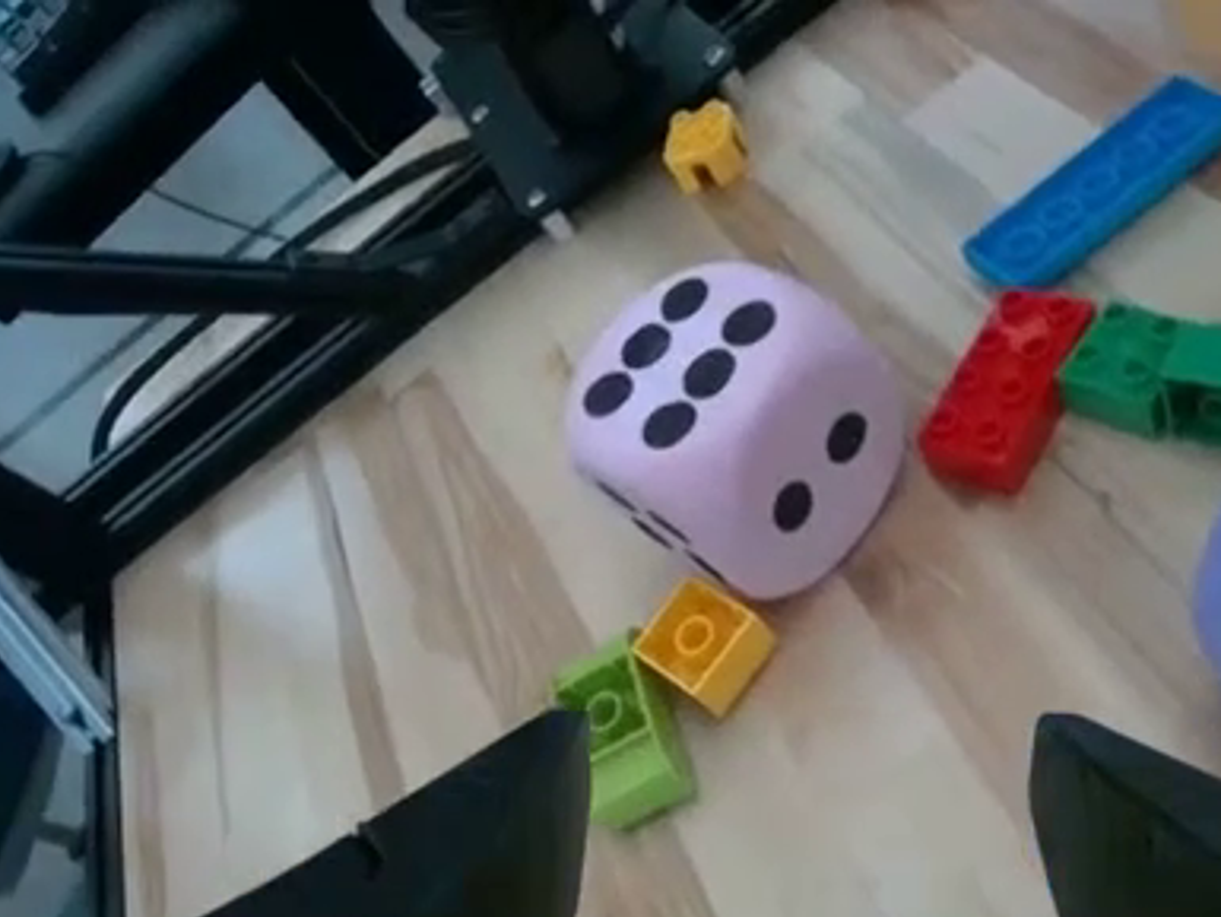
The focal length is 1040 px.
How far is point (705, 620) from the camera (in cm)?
33.0
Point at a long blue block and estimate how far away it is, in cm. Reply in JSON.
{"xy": [1108, 182], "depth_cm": 35.6}
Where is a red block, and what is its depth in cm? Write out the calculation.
Pixel: (1003, 388)
Edge pixels: (955, 485), (1065, 296)
Size in the image = √((1065 − 955)² + (485 − 296)²) = 219 px
Physical size ≈ 6.9 cm
Distance from the camera = focal length × physical size ÷ size in the image = 1040 × 6.9 ÷ 219 = 32.8 cm
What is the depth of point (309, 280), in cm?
48.9
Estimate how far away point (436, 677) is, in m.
0.404
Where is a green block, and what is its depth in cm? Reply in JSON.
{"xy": [1219, 363], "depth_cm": 28.1}
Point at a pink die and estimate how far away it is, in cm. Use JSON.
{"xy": [743, 429], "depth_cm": 28.8}
